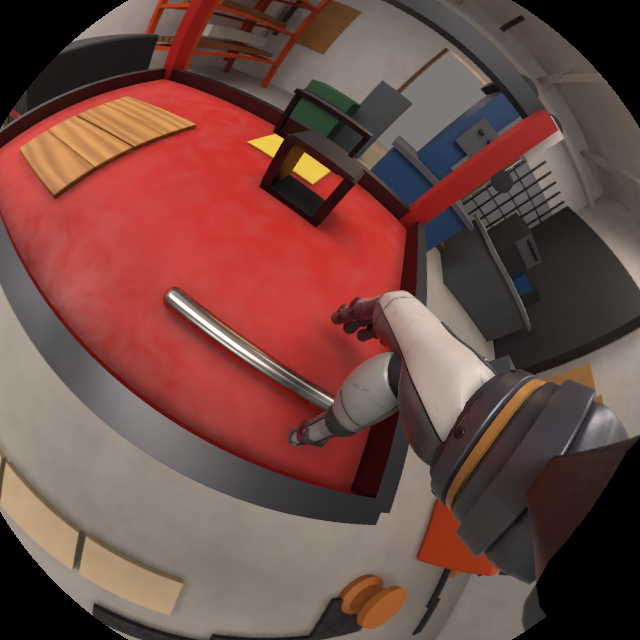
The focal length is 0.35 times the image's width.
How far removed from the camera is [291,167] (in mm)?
299

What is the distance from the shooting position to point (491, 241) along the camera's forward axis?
2197mm

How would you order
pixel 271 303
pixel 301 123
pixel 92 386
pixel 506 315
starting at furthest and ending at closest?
pixel 506 315
pixel 301 123
pixel 271 303
pixel 92 386

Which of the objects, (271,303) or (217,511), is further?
(217,511)

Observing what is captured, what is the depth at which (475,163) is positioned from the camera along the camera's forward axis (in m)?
0.319

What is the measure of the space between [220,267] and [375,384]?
0.637 ft

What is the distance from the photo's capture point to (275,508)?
0.122 meters

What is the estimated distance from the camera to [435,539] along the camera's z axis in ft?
3.076

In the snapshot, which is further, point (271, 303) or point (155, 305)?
point (271, 303)

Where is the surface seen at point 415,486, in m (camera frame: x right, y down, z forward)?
(0.680, 1.185, 1.192)

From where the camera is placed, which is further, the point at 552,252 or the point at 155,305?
the point at 552,252

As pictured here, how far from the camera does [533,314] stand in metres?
2.673

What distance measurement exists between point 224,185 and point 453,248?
3.348m

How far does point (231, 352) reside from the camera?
17.5 cm

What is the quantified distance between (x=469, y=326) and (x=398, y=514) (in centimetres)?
255.0

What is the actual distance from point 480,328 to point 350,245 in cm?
348.9

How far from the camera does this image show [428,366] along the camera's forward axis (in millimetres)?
76

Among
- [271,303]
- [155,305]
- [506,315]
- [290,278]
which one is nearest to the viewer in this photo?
[155,305]

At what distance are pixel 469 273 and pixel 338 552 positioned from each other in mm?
2972

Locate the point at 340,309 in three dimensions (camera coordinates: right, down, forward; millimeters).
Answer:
(19, -10, 205)

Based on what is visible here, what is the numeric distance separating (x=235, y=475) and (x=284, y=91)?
585.0 centimetres

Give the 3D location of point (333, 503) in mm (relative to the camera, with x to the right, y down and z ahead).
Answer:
(11, 154, 145)

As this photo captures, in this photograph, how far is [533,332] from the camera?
2.544 m
